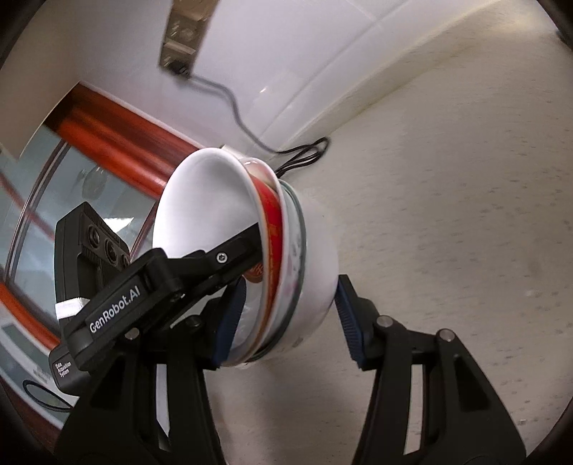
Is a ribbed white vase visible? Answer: Nope
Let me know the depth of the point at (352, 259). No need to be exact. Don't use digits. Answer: Eight inches
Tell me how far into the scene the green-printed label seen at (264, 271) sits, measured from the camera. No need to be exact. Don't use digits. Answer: Green-printed label not visible
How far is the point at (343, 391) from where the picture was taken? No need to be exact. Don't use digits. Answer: Five inches
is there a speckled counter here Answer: Yep
